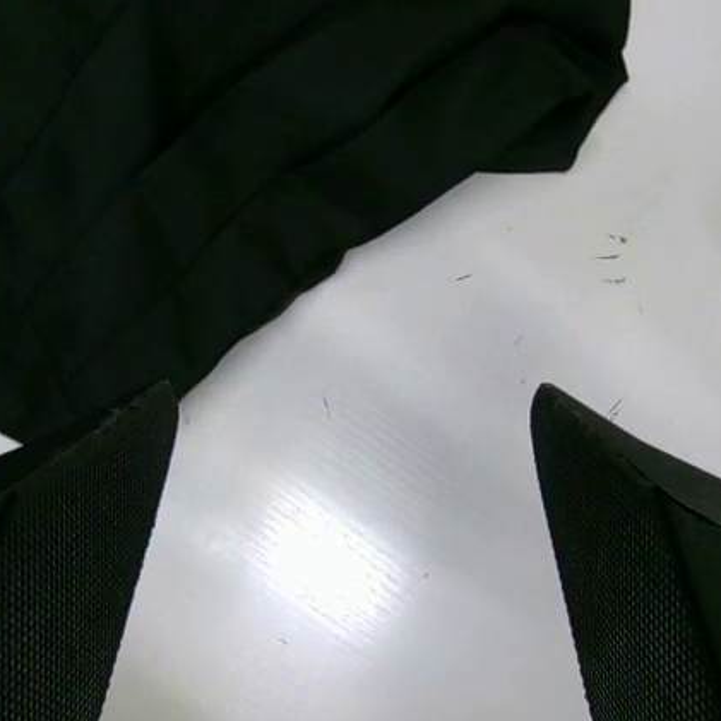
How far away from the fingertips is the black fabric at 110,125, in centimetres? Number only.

21.2

